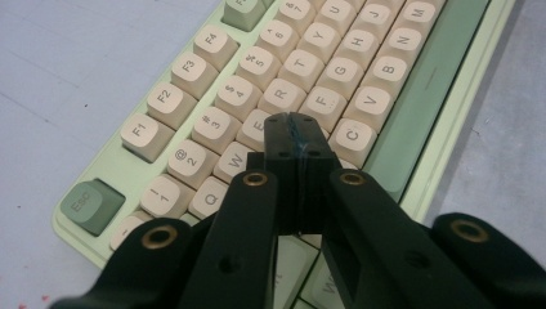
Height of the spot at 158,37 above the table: 0.000 m
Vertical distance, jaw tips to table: 0.041 m
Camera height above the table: 0.138 m
